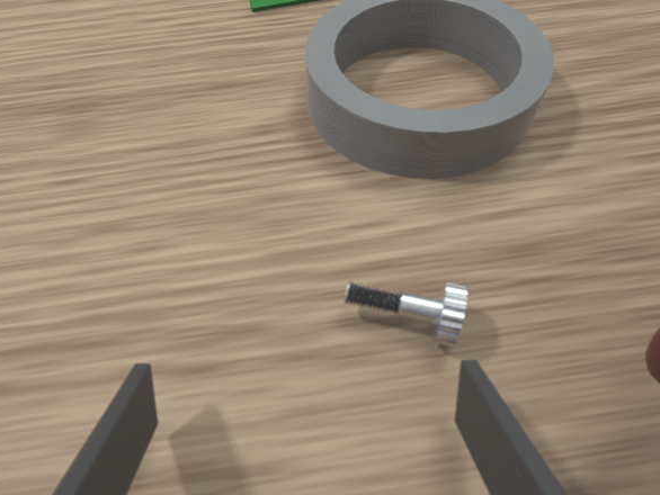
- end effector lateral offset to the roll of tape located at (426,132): 4.3 centimeters right.
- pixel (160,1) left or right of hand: Left.
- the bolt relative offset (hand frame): 3.5 centimeters right, 1.7 centimeters up, 2.0 centimeters forward.
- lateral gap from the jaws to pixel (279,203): 1.0 centimeters left.
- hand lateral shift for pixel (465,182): 6.3 centimeters right.
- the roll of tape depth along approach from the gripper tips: 6.4 centimeters.
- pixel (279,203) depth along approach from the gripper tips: 7.2 centimeters.
